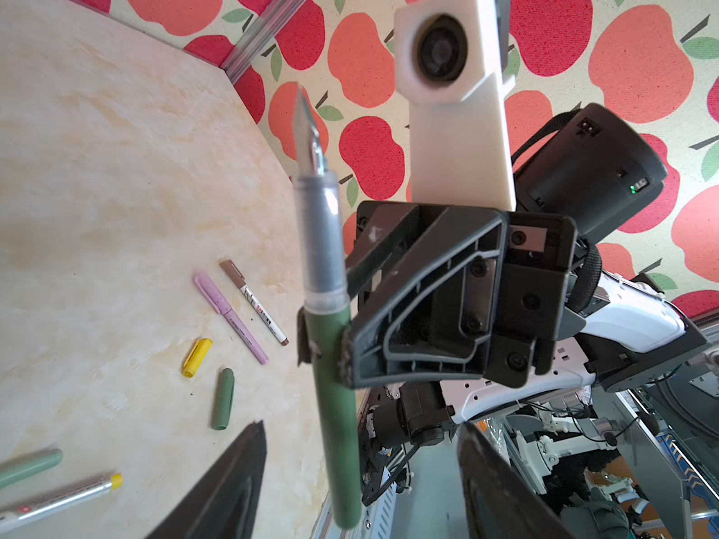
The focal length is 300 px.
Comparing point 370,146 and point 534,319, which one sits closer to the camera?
point 534,319

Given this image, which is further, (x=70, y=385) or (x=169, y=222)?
(x=169, y=222)

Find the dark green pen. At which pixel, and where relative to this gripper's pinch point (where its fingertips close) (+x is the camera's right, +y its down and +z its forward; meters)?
[338, 444], offset (-0.006, -0.004, -0.011)

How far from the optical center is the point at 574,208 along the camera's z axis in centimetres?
16.8

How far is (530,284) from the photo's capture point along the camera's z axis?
127 millimetres

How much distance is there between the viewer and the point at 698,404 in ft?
2.079

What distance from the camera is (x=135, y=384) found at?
27.2 centimetres

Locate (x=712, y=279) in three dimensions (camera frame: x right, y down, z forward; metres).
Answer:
(0.696, 0.018, 0.591)

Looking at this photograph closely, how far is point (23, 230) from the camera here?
255 millimetres

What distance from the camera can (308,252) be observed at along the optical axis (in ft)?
0.224

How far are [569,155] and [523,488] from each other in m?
0.166

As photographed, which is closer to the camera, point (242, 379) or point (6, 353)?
point (6, 353)

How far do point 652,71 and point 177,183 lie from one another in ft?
2.690

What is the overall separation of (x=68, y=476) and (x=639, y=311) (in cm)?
50.7

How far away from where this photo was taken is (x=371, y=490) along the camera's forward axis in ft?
1.445

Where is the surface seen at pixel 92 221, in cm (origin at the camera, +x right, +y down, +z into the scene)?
(-27.0, -4.6, 30.6)

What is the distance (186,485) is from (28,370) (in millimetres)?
148

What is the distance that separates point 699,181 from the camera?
0.556 meters
